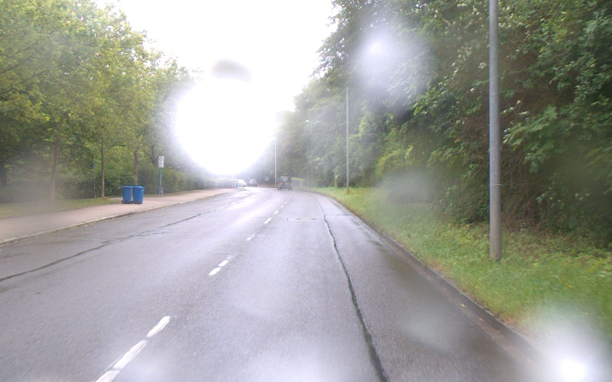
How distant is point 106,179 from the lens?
170 feet

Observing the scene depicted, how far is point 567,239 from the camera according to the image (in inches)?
453

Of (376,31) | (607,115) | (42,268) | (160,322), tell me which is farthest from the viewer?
(376,31)

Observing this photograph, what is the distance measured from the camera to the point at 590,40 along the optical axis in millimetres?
8844

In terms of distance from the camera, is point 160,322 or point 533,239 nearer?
point 160,322

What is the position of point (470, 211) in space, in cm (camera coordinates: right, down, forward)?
(421, 51, 1615)

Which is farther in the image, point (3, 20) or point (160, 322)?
point (3, 20)

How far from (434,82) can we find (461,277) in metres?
5.49

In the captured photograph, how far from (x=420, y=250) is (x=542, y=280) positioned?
15.4 ft

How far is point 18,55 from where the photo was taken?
72.1 feet

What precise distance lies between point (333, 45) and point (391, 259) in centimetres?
963

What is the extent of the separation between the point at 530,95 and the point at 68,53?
17.8 meters

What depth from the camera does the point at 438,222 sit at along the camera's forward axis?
50.3ft

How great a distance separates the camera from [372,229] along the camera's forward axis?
1863 centimetres

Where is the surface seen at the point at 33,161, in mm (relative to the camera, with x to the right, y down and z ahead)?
(-16547, -1694, 39411)

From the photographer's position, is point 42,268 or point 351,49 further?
point 351,49

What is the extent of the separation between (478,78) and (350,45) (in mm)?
9110

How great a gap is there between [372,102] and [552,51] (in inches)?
380

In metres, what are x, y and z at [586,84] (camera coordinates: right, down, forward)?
(4.17, -1.51, 9.30)

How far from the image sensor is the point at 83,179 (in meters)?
50.5

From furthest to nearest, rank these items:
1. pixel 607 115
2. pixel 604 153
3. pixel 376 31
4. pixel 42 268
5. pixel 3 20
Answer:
pixel 3 20, pixel 376 31, pixel 42 268, pixel 607 115, pixel 604 153

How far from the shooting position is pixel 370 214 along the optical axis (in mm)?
21669

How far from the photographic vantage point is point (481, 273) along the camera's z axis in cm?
851
